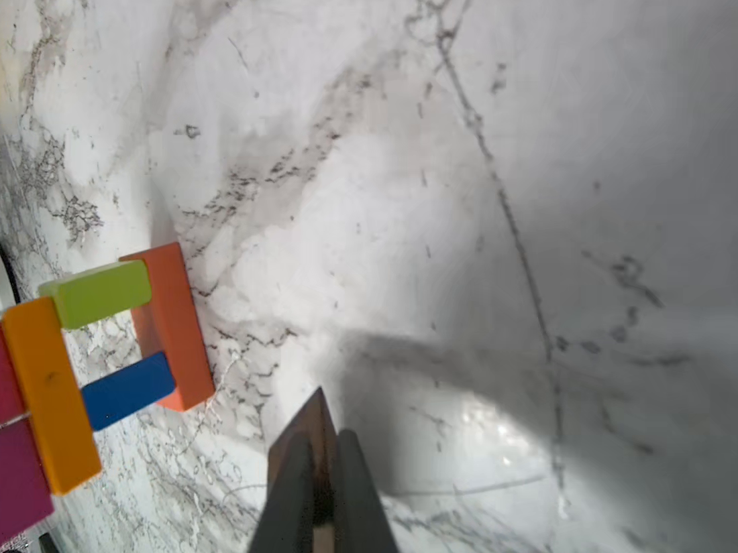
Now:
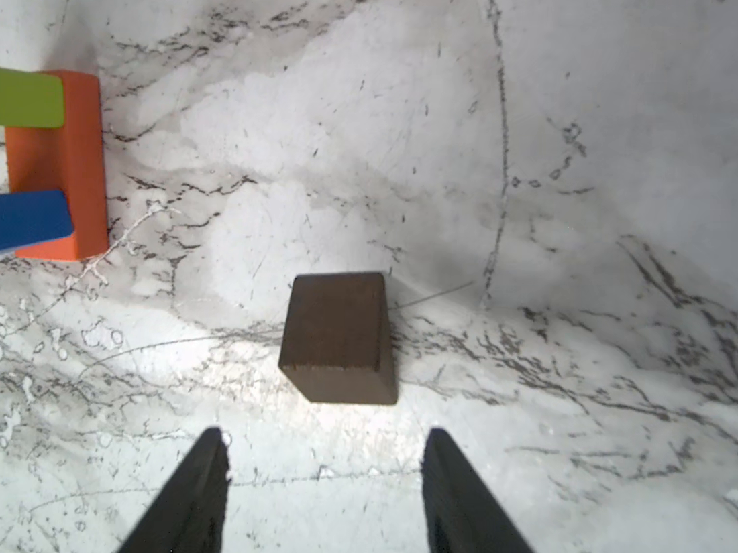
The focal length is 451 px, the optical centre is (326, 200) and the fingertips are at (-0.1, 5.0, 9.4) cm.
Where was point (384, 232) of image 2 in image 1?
[421, 399]
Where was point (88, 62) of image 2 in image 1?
[171, 230]
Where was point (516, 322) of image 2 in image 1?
[618, 548]
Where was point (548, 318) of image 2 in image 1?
out of view
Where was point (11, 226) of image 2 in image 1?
[117, 401]
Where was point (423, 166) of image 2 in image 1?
[442, 321]
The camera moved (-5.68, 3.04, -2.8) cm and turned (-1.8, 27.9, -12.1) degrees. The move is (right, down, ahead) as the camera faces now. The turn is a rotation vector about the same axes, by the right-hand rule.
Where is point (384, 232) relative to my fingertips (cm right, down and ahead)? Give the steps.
Match in image 1: (421, 399)
Lens distortion: small
With the camera's turn undone = (421, 399) rotated by (1.8, -27.9, 12.1) degrees = (154, 382)
Shift in x = 154 - 384 = -230 px
Pixels from centre = 154 - 326 = -172 px
Depth = (focal length * move right - pixels from centre * move ahead) / shift = (451 * (-5.68) - (-172) * (-2.8)) / (-230) = (-2561.68 - 481.6) / (-230) = -3043.28 / (-230) = 13.2 cm
Right of the camera = (x - centre x) * depth / focal length = (384 - 326) * 13.2 / 451 = 1.7 cm
Down from the camera = (y - centre y) * depth / focal length = (232 - 200) * 13.2 / 451 = 0.9 cm
From the fingertips = (right, down, depth) - fingertips = (1.7, 0.9, 13.2) - (-0.1, 5.0, 9.4) = (1.8, -4.1, 3.8) cm
Between the fingers? no
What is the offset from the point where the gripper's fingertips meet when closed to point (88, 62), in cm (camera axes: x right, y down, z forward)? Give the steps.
Match in image 1: (171, 230)
Lens distortion: small
With the camera's turn undone = (171, 230) rotated by (1.8, -27.9, 12.1) degrees = (-156, 149)
Shift in x = -156 - 88 = -244 px
Pixels from centre = -156 - 326 = -482 px
Depth = (focal length * move right - pixels from centre * move ahead) / shift = (451 * (-5.68) - (-482) * (-2.8)) / (-244) = (-2561.68 - 1349.6) / (-244) = -3911.28 / (-244) = 16.0 cm
Right of the camera ≈ -8.4 cm
Down from the camera ≈ -4.6 cm
From the fingertips = (right, down, depth) - fingertips = (-8.4, -4.6, 16.0) - (-0.1, 5.0, 9.4) = (-8.3, -9.6, 6.6) cm
Between the fingers? no
